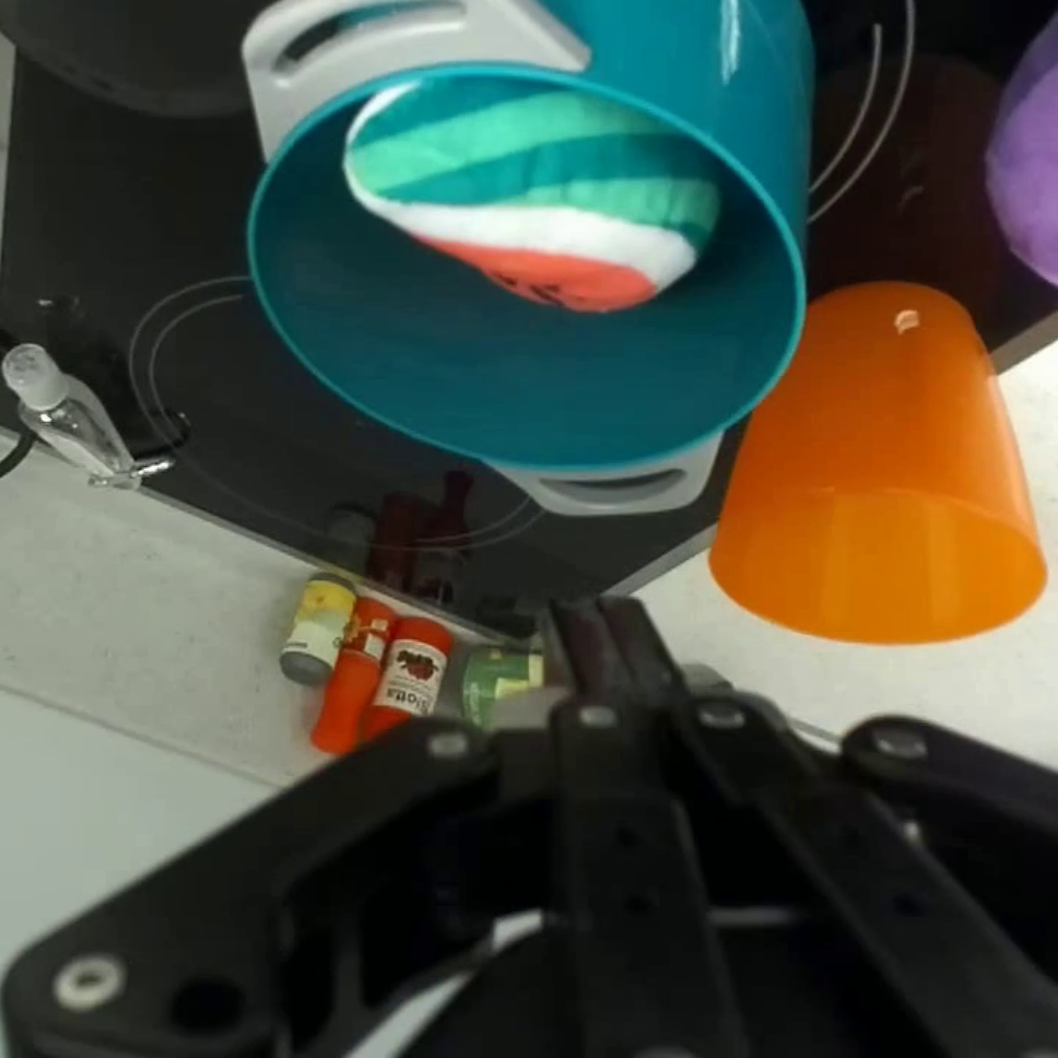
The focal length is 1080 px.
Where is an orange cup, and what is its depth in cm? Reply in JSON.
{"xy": [875, 538], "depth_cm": 29.3}
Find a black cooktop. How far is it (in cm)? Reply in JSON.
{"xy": [124, 166], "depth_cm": 33.1}
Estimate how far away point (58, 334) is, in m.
0.42
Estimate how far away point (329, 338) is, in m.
0.26
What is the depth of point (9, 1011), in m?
0.08
